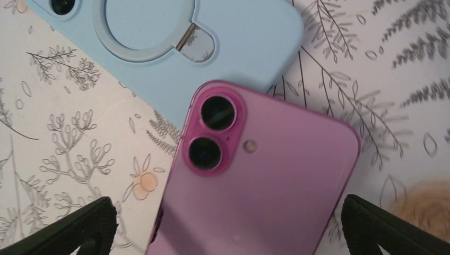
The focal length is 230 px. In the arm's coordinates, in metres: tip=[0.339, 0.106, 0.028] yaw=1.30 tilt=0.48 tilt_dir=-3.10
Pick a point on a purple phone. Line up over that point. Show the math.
Purple phone: at (266, 156)
Going straight down, the gripper lands at: (231, 209)
Error right in the image: about 0.014 m
Error up in the image: about 0.023 m
Image right, in the arm's axes = (cos(yaw), sin(yaw)) = (cos(1.30), sin(1.30)) = (0.267, 0.964)
Image up, in the arm's axes = (-sin(yaw), cos(yaw)) = (-0.964, 0.267)
Move = error right * image right + error up * image up = 0.014 * (0.267, 0.964) + 0.023 * (-0.964, 0.267) = (-0.018, 0.020) m
Goal = tip + move = (0.339, 0.106) + (-0.018, 0.020) = (0.321, 0.126) m
Length of the move = sqrt((-0.018)^2 + 0.020^2) = 0.027 m
Already lined up (within 0.02 m)? 0.027 >= 0.02, so no
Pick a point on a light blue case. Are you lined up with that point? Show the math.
Light blue case: at (169, 44)
Going straight down, the gripper lands at: (231, 209)
Error right in the image: about -0.030 m
Error up in the image: about 0.075 m
Image right, in the arm's axes = (cos(yaw), sin(yaw)) = (cos(1.30), sin(1.30)) = (0.267, 0.964)
Image up, in the arm's axes = (-sin(yaw), cos(yaw)) = (-0.964, 0.267)
Move = error right * image right + error up * image up = -0.030 * (0.267, 0.964) + 0.075 * (-0.964, 0.267) = (-0.080, -0.009) m
Goal = tip + move = (0.339, 0.106) + (-0.080, -0.009) = (0.259, 0.097) m
Length of the move = sqrt((-0.080)^2 + (-0.009)^2) = 0.081 m
Lined up (within 0.02 m)? 0.081 >= 0.02, so no
